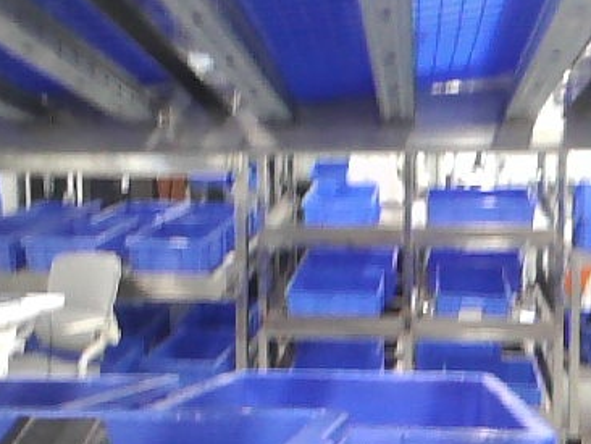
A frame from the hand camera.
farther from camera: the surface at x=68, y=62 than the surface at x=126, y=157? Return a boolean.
false
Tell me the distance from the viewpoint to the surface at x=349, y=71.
~956 mm
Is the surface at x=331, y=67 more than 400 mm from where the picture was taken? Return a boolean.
true
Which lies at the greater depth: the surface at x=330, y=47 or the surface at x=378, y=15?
the surface at x=330, y=47
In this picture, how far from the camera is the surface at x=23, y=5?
~739 mm
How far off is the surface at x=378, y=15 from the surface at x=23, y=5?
~318 mm
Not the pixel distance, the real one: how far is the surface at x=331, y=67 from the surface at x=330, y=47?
~68 mm
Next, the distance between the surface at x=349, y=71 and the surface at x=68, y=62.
~314 mm
